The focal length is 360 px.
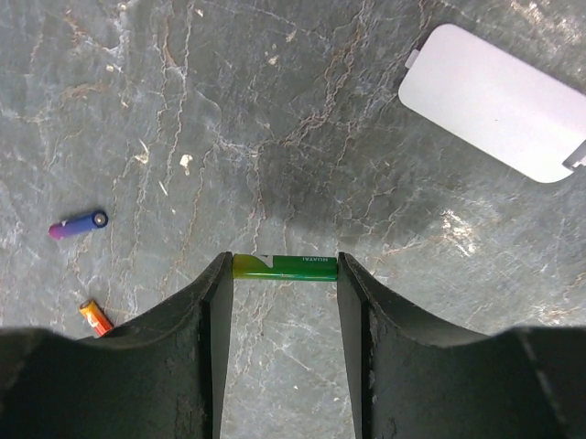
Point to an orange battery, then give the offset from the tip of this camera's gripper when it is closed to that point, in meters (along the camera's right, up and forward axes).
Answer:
(94, 316), offset (-0.137, -0.050, 0.101)

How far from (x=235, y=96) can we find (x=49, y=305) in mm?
244

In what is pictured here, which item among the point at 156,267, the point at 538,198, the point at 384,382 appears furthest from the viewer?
the point at 156,267

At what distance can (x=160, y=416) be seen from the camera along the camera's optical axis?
0.214 feet

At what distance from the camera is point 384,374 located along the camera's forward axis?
7.8cm

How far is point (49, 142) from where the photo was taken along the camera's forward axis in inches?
7.56

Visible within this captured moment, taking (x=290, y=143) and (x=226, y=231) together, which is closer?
(x=290, y=143)

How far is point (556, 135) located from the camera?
0.363ft

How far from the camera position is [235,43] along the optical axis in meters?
0.135

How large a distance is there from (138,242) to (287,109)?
0.125 meters

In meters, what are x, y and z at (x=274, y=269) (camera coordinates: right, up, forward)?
(-0.007, -0.020, 0.144)

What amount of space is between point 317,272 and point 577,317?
10.7 cm

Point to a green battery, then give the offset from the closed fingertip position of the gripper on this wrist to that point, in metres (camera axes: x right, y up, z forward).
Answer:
[285, 267], offset (0.000, -0.001, -0.005)

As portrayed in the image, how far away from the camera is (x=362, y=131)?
13.6 cm

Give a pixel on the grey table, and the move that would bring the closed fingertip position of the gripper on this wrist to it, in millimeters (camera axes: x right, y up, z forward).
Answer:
(166, 109), offset (-54, 68, 9)

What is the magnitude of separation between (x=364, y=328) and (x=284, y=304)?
10.2 centimetres

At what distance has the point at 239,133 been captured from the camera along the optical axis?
0.153 metres

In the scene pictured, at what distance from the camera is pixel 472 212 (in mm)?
137

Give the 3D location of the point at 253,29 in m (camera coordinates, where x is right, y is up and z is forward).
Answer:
(-0.014, 0.070, 0.130)
